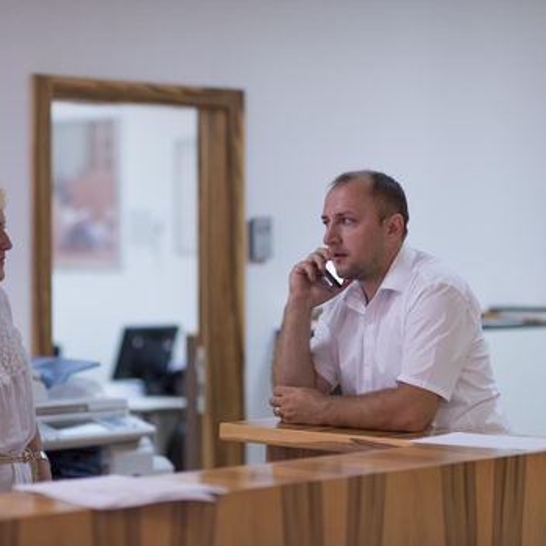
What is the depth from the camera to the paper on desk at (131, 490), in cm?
222.1
